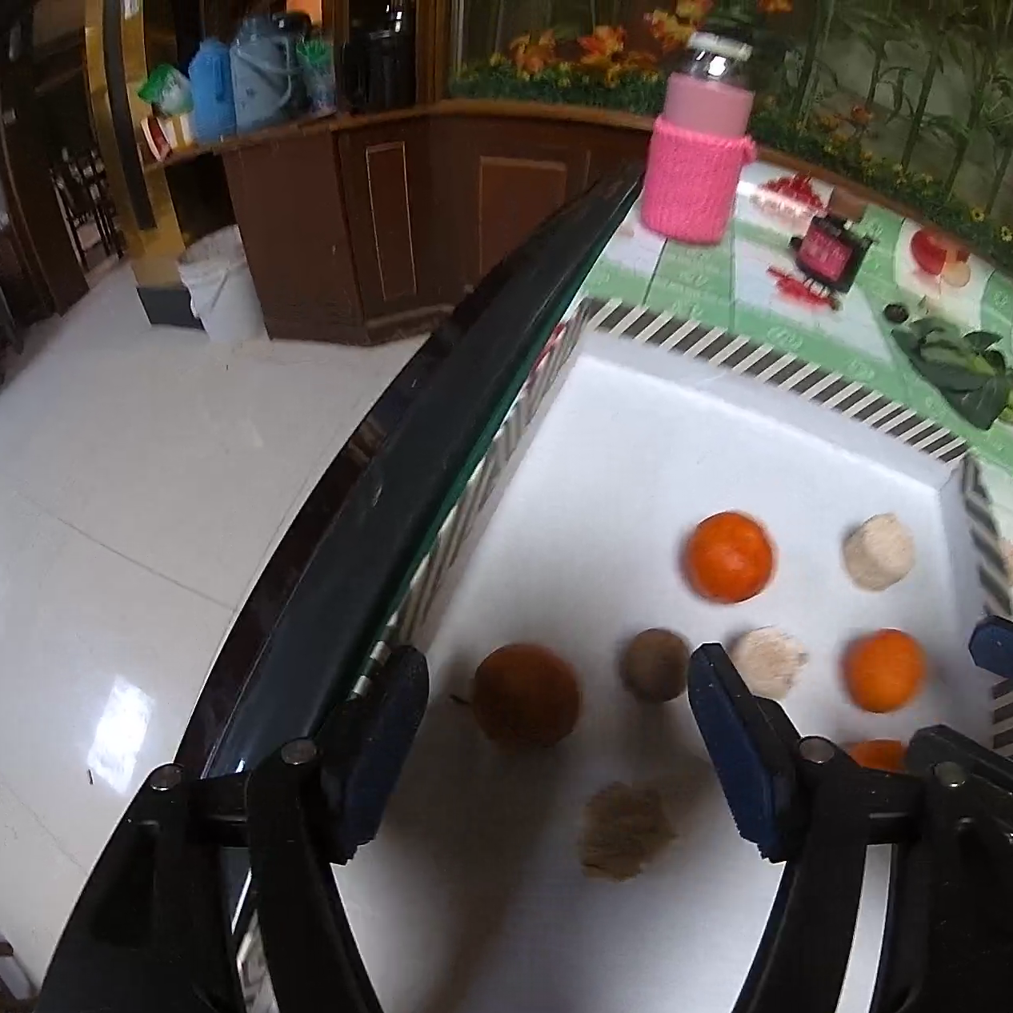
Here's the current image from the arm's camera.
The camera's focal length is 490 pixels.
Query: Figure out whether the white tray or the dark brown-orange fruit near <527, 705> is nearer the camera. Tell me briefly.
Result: The dark brown-orange fruit sits closer.
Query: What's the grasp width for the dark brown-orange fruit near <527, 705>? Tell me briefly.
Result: Close to 0.032 m.
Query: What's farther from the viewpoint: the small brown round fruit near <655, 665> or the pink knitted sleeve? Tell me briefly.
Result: Farther: the pink knitted sleeve
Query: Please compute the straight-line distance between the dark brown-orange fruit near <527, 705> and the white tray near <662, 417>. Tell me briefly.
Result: Straight line: 0.148 m.
